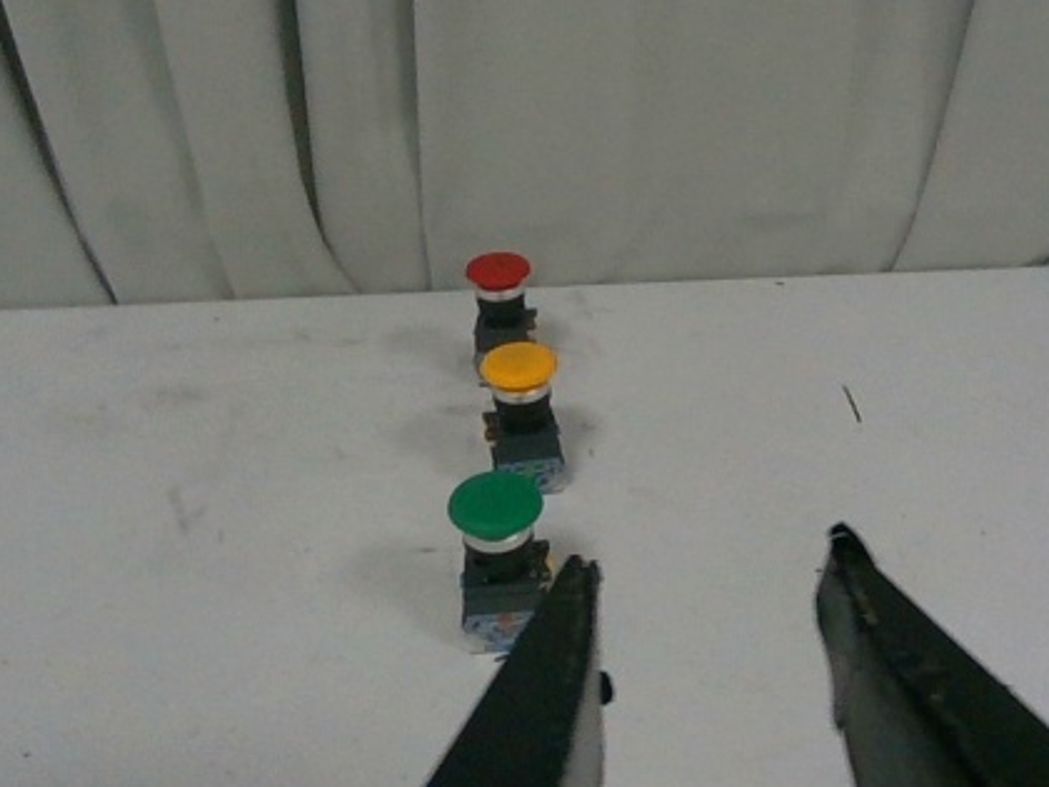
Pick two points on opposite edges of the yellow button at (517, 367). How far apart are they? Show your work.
Real size ≈ 3.7 cm
Edge pixels: (480, 367), (555, 367)
Apparent size = 555 − 480 = 75 px
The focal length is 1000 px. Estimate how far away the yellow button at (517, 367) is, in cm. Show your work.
Depth = focal length × real size ÷ apparent size = 1000 × 3.7 ÷ 75 = 49.3 cm
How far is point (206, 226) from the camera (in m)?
0.675
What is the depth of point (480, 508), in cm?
40.2
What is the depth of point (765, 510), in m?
0.511
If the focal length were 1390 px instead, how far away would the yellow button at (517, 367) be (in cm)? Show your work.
Depth = focal length × real size ÷ apparent size = 1390 × 3.7 ÷ 75 = 68.6 cm
